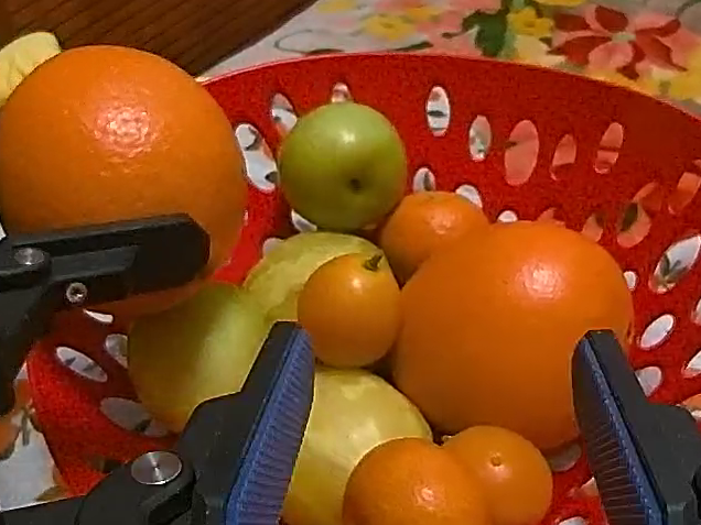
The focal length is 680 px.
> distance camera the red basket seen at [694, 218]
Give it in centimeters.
Looks like 22.4 cm.
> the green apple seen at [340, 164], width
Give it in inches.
2.0 in, roughly.
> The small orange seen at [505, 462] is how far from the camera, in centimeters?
17.7 cm or so.
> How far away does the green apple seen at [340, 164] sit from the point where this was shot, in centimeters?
Looks like 25.0 cm.
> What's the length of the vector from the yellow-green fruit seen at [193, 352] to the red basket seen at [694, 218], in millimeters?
roughly 172 mm
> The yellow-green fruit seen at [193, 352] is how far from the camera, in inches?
I'd estimate 7.7 in.
